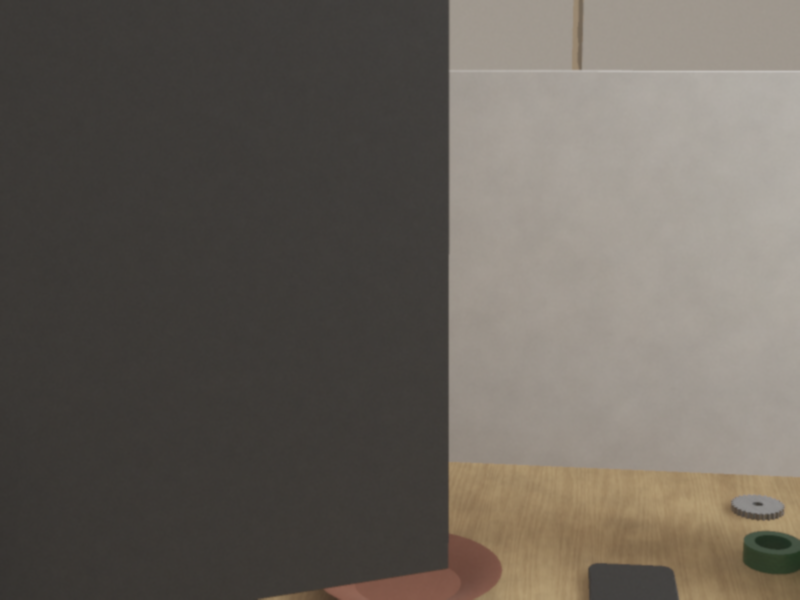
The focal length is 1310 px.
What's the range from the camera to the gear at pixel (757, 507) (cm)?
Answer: Its depth is about 126.2 centimeters.
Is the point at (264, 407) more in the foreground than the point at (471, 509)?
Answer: yes
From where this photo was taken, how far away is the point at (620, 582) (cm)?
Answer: That's 110.3 centimeters.
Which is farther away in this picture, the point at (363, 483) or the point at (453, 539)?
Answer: That's the point at (453, 539).
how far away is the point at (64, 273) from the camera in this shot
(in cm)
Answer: Depth: 68.8 centimeters.
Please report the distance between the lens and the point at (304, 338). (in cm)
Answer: That's 74.1 centimeters.
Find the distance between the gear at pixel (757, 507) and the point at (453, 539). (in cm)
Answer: Best guess: 31.0 centimeters.
